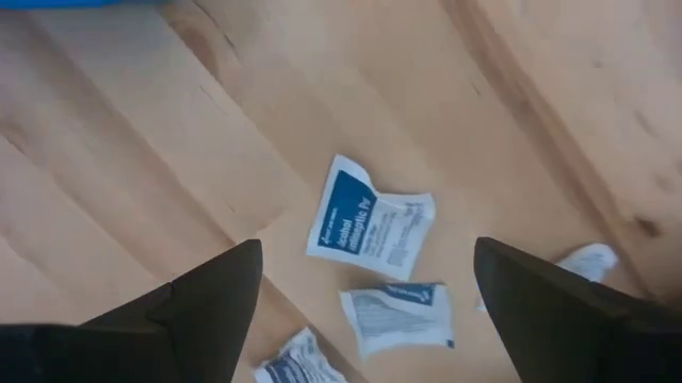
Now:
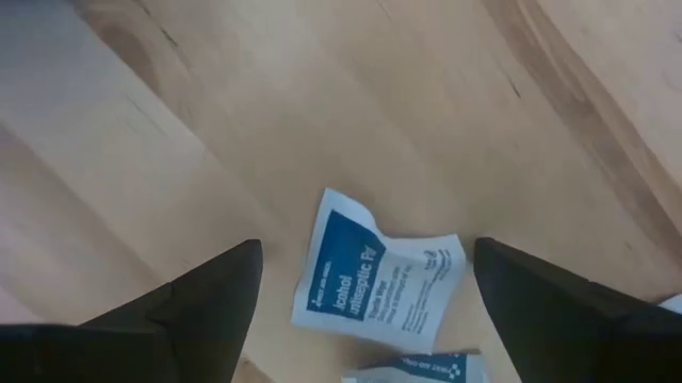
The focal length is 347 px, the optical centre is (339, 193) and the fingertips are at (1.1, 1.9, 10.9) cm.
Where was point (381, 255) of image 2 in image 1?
[373, 204]
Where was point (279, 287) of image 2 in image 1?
[297, 225]
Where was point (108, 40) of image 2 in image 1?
[186, 41]
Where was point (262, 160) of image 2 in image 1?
[291, 131]
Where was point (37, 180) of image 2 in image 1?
[129, 143]
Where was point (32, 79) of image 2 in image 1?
[130, 68]
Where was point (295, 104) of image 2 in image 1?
[316, 91]
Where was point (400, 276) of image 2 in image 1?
[387, 221]
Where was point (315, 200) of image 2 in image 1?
[328, 160]
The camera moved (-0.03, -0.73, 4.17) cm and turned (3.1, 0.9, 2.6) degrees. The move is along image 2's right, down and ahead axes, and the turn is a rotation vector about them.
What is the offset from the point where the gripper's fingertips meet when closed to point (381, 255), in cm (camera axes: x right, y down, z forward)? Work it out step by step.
Match in image 1: (373, 204)
Lens distortion: small
With the camera's turn undone = (373, 204) rotated by (-3.1, -0.9, -2.6) degrees = (368, 221)
Disparity in y = 221 - 255 = -34 px
Pixels from centre = 221 - 193 = 28 px
Depth = (focal length × move down - pixels from centre × move ahead) / disparity = (347 × (-0.73) - 28 × 4.17) / (-34) = (-253.31 - 116.76) / (-34) = -370.07 / (-34) = 10.9 cm
Right of the camera = (x - centre x) × depth / focal length = (381 - 339) × 10.9 / 347 = 1.3 cm
Down from the camera = (y - centre y) × depth / focal length = (255 - 193) × 10.9 / 347 = 1.9 cm
From the fingertips = (right, down, depth) - fingertips = (1.3, 1.9, 10.9) - (1.1, 1.9, 10.9) = (0.2, 0.0, 0.0) cm
Is that point where the fingertips would close? yes
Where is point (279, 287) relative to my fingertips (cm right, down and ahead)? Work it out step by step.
Match in image 1: (297, 225)
Lens distortion: small
With the camera's turn undone = (297, 225) rotated by (-3.1, -0.9, -2.6) degrees = (293, 246)
Disparity in y = 246 - 287 = -41 px
Pixels from centre = 246 - 193 = 53 px
Depth = (focal length × move down - pixels from centre × move ahead) / disparity = (347 × (-0.73) - 53 × 4.17) / (-41) = (-253.31 - 221.01) / (-41) = -474.32 / (-41) = 11.6 cm
Right of the camera = (x - centre x) × depth / focal length = (279 - 339) × 11.6 / 347 = -2.0 cm
Down from the camera = (y - centre y) × depth / focal length = (287 - 193) × 11.6 / 347 = 3.1 cm
From the fingertips = (right, down, depth) - fingertips = (-2.0, 3.1, 11.6) - (1.1, 1.9, 10.9) = (-3.1, 1.2, 0.7) cm
Is that point where the fingertips would close? maybe
